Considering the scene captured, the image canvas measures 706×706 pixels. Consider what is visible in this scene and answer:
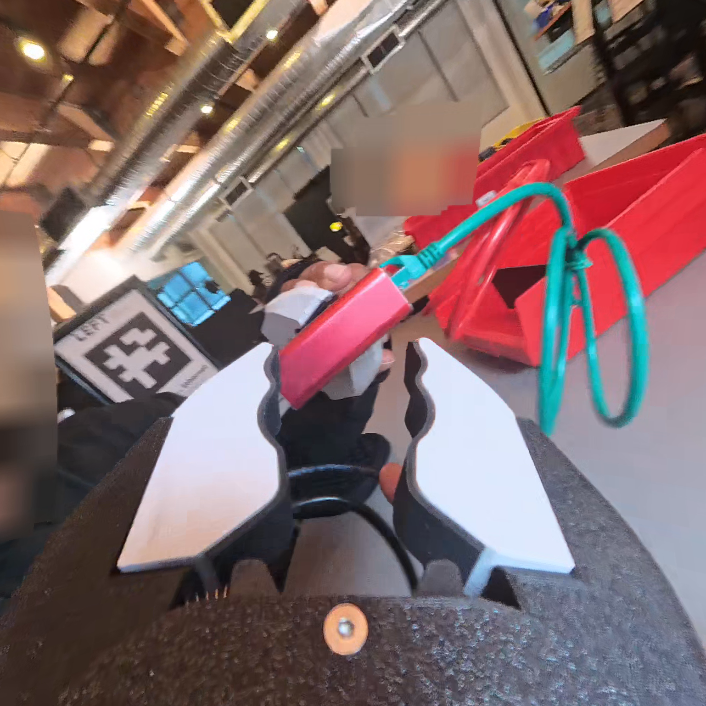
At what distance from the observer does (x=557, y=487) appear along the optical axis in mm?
74

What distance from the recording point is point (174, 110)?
3424mm

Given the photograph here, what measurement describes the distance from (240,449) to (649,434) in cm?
32.8

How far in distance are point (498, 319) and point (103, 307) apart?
2.531 feet

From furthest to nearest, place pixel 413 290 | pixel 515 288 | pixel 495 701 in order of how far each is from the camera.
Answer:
pixel 413 290 > pixel 515 288 > pixel 495 701

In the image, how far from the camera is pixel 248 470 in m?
0.076

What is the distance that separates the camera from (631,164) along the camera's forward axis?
1.596 feet

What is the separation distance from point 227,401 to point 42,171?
17.681 feet

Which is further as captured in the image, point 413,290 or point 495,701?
point 413,290

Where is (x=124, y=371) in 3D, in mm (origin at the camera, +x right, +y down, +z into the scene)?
(-485, 42, 772)

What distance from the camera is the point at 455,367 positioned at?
111 mm

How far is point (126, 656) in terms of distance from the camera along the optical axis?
0.045 metres

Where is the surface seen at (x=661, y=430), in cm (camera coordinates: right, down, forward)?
(23.3, 6.0, 28.2)

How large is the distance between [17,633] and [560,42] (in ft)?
19.579

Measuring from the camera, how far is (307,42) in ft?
15.768

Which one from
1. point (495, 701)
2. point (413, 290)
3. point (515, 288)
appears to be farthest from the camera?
point (413, 290)

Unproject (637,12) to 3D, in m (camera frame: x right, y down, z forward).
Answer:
(2.066, -2.466, 2.854)

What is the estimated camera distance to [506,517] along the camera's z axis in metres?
0.067

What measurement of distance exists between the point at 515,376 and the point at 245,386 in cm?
41.4

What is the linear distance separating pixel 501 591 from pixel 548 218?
63.9 cm

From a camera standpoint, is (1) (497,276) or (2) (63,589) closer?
(2) (63,589)

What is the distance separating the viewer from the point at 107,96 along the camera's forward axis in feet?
12.374
